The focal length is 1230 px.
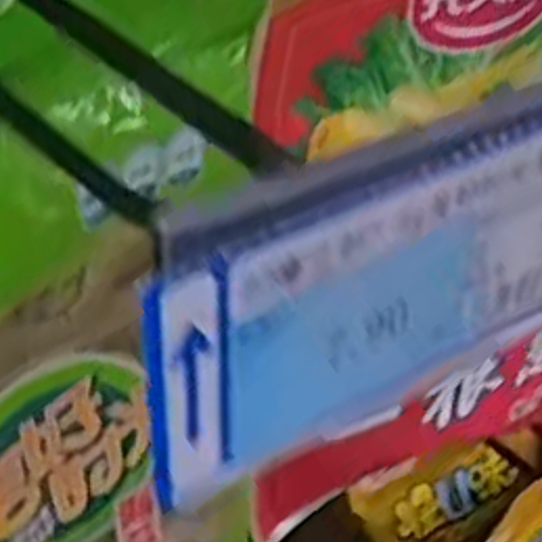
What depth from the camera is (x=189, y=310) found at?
0.154 meters

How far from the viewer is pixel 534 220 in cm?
19.1

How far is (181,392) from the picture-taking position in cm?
16.0

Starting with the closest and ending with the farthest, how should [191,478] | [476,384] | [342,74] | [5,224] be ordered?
[191,478] → [5,224] → [342,74] → [476,384]

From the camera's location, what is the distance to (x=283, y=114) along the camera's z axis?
1.193 feet

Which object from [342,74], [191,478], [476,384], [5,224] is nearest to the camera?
[191,478]

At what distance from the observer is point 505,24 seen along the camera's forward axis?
1.272 feet

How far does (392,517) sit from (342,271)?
48.6cm

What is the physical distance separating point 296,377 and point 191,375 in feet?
0.067

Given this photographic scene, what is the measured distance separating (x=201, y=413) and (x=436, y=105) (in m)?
0.245

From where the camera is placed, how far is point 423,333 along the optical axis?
188mm

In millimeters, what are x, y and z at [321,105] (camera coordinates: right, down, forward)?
(15, -48, 371)

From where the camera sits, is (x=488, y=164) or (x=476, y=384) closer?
(x=488, y=164)

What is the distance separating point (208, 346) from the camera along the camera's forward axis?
6.24 inches

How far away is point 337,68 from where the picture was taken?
0.366 m

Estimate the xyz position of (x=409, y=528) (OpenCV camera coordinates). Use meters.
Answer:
(0.073, 0.136, 0.642)

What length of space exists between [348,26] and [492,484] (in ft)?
1.213

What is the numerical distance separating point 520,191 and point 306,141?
0.627ft

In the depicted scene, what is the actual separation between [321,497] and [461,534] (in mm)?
207

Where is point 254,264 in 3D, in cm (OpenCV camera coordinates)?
(-0.2, -0.1, 15.7)

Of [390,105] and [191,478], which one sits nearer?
[191,478]

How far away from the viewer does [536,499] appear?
23.37 inches
